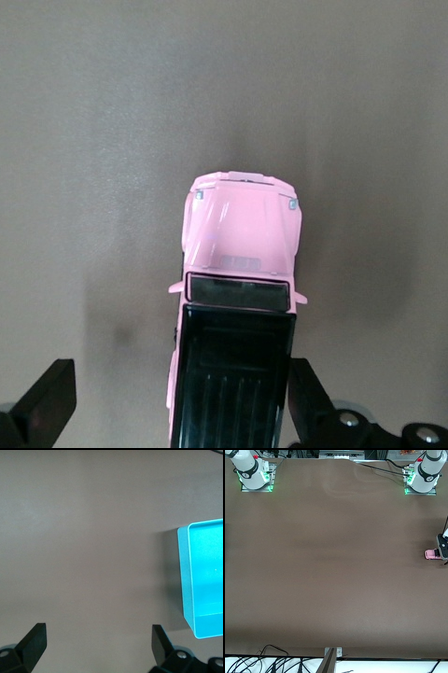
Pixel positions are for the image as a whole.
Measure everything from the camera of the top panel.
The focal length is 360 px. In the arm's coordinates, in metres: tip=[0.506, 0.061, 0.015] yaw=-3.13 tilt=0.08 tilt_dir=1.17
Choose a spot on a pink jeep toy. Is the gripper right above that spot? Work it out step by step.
Pink jeep toy: pixel (234, 317)
Going straight down, the gripper lands at: (182, 364)
Gap right in the picture ≈ 0.023 m
Gap up in the picture ≈ 0.034 m
Picture right, in the arm's axes = (cos(yaw), sin(yaw)) = (cos(-3.13), sin(-3.13)) = (-1.000, -0.012)
Picture up, in the arm's axes = (-sin(yaw), cos(yaw)) = (0.012, -1.000)
Move = gap right × picture right + gap up × picture up = 0.023 × (-1.000, -0.012) + 0.034 × (0.012, -1.000) = (-0.023, -0.034) m
Target = tip + move = (0.506, 0.061) + (-0.023, -0.034) = (0.483, 0.027) m
Distance to move = √((-0.023)² + (-0.034)²) = 0.041 m
Lined up (within 0.02 m)? 0.041 ≥ 0.02, so no
